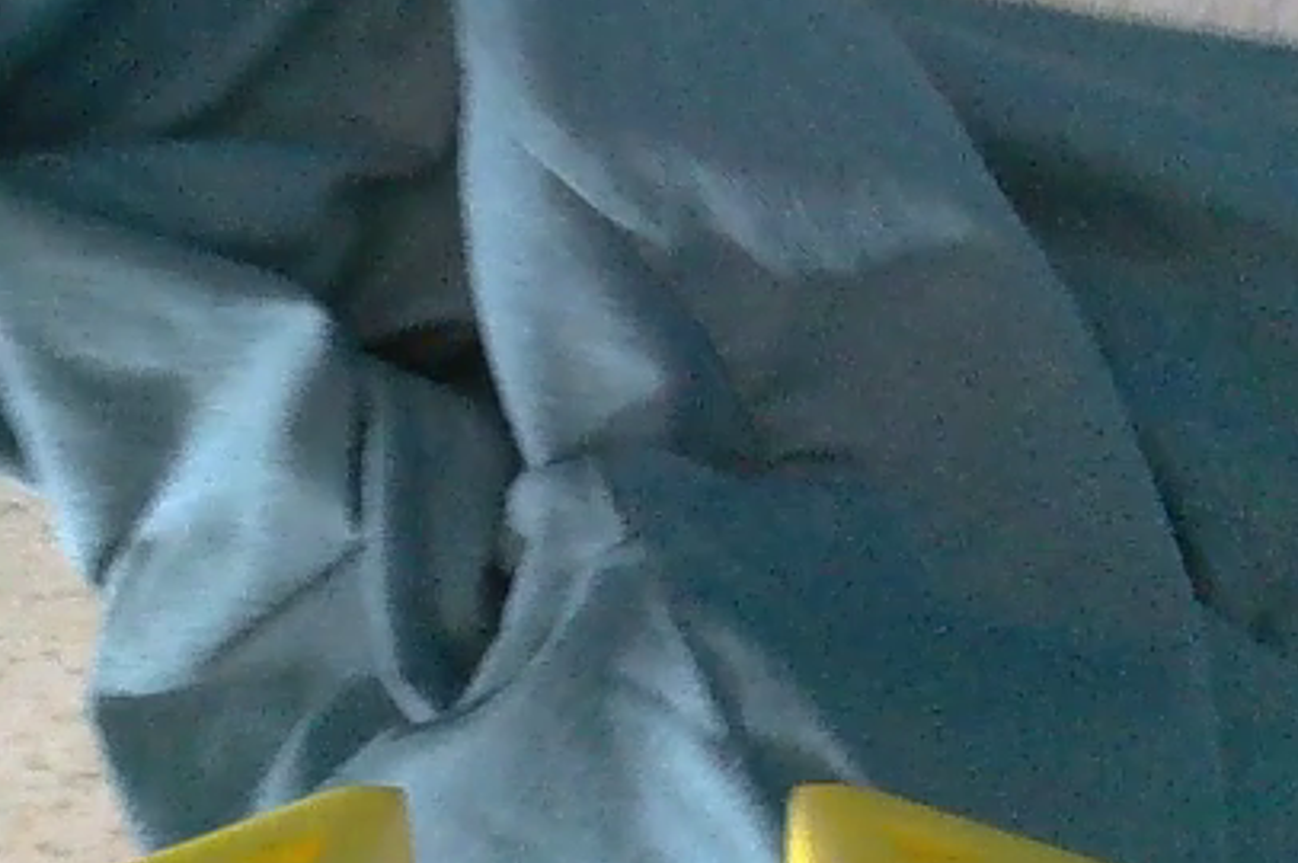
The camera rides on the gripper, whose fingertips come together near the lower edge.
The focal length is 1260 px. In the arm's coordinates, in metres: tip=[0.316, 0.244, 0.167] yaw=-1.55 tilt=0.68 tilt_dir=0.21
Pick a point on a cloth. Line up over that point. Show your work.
Cloth: at (599, 372)
Going straight down, the gripper lands at: (673, 769)
Gap right in the image ≈ -0.010 m
Gap up in the image ≈ 0.052 m
Image right, in the arm's axes = (cos(yaw), sin(yaw)) = (cos(-1.55), sin(-1.55)) = (0.021, -1.000)
Image up, in the arm's axes = (-sin(yaw), cos(yaw)) = (1.000, 0.021)
Move = gap right · image right + gap up · image up = -0.010 · (0.021, -1.000) + 0.052 · (1.000, 0.021) = (0.052, 0.011) m
Goal = tip + move = (0.316, 0.244) + (0.052, 0.011) = (0.368, 0.255) m
Distance to move = √(0.052² + 0.011²) = 0.053 m
Lined up to begin with (within 0.02 m)? 0.053 ≥ 0.02, so no
